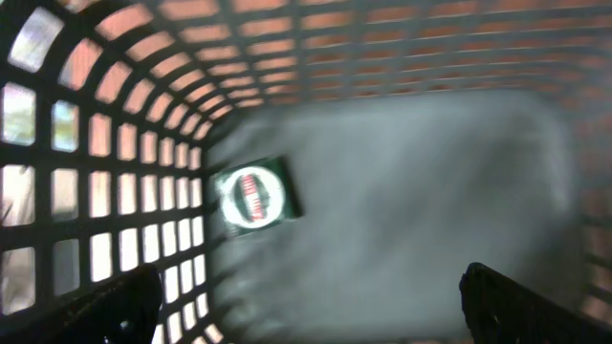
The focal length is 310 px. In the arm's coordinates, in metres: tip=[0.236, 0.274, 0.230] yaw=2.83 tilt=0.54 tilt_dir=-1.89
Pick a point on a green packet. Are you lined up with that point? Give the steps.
Green packet: pixel (253, 185)
Spot straight below the gripper: (306, 224)
Error right in the image ≈ -0.049 m
Error up in the image ≈ 0.037 m
Image right, in the arm's axes = (cos(yaw), sin(yaw)) = (cos(2.83), sin(2.83)) = (-0.952, 0.307)
Image up, in the arm's axes = (-sin(yaw), cos(yaw)) = (-0.307, -0.952)
Move = error right × image right + error up × image up = -0.049 × (-0.952, 0.307) + 0.037 × (-0.307, -0.952) = (0.035, -0.050) m
New position = tip + move = (0.236, 0.274) + (0.035, -0.050) = (0.271, 0.224) m
Distance to move = √(0.035² + (-0.050)²) = 0.061 m
Lined up (within 0.02 m)? 0.061 ≥ 0.02, so no
